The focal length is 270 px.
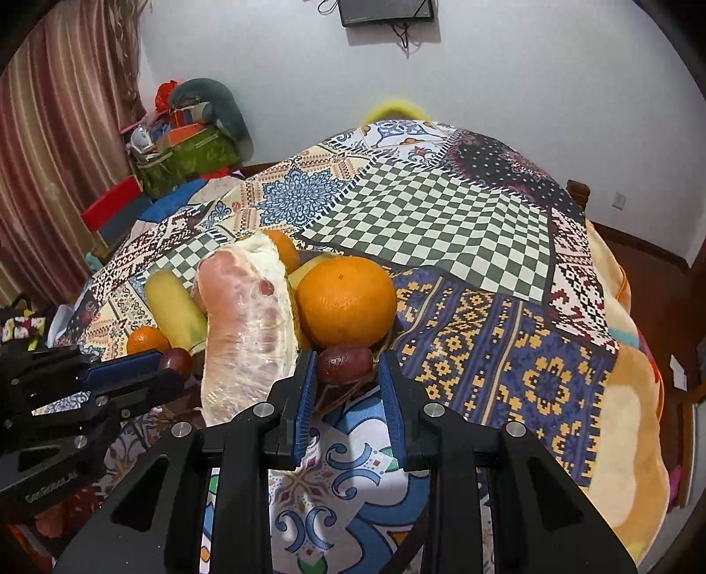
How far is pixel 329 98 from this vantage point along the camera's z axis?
1.104 meters

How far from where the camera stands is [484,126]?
95.1cm

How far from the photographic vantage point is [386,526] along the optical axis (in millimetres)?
95

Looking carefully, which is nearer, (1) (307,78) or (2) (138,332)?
(2) (138,332)

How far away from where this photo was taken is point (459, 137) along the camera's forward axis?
397 mm

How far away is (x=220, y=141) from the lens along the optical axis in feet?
4.344

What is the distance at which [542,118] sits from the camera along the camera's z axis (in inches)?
30.85

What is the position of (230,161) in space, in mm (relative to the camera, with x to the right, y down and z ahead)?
(-711, -813, 1447)

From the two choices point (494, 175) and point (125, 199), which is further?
point (125, 199)

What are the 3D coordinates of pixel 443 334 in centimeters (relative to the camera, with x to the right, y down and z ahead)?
(6.4, 2.6, 16.7)

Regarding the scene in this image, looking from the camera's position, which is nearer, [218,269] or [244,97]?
[218,269]

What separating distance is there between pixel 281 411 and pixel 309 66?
146.9 cm

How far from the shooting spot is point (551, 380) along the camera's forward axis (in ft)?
0.454

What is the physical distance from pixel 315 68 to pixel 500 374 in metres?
1.438

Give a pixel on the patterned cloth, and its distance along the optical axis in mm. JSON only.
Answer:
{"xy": [441, 212], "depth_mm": 291}

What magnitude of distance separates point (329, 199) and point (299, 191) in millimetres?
60

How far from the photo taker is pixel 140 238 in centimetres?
33.6

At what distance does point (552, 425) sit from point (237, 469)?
174mm
